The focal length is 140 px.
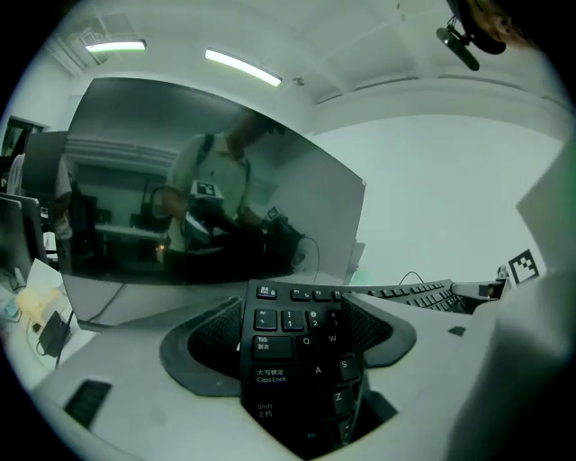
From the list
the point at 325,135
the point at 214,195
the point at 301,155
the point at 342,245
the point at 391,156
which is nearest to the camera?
the point at 214,195

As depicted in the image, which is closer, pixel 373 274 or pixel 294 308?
pixel 294 308

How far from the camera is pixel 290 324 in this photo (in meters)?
0.087

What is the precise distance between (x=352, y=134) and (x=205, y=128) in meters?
2.156

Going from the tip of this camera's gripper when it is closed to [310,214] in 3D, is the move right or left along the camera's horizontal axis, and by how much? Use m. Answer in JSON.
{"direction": "right", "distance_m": 0.032}

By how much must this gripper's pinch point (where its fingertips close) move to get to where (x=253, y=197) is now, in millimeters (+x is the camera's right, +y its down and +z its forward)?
(-60, -98, 76)

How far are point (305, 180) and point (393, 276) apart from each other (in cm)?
137.3

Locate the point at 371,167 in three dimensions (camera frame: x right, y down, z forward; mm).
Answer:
(945, -720, 1369)

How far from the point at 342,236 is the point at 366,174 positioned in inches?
58.61

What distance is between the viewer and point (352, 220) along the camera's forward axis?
0.349m

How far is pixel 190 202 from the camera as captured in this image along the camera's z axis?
141mm

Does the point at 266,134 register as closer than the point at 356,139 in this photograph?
Yes

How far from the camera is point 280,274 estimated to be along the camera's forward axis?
0.240 metres

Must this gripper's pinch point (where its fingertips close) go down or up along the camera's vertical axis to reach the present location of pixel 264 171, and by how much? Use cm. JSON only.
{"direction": "up", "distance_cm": 13.8}

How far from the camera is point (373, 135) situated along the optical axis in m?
1.339

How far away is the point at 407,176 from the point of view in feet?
3.423

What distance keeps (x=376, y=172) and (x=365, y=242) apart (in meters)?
0.805

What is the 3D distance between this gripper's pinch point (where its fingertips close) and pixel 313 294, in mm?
12

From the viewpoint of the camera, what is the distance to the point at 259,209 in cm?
19.5

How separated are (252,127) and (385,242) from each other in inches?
57.24

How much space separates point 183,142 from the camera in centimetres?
12.0

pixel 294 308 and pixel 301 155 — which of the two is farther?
pixel 301 155

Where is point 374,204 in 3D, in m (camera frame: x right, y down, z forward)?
(0.913, -0.266, 1.316)

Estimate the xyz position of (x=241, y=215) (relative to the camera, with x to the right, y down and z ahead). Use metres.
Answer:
(-0.067, -0.019, 0.181)

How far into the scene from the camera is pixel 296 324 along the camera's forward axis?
88 millimetres

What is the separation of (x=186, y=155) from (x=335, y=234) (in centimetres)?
31.4

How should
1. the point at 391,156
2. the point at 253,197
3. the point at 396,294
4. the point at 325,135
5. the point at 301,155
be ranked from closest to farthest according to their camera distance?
the point at 396,294
the point at 253,197
the point at 301,155
the point at 391,156
the point at 325,135
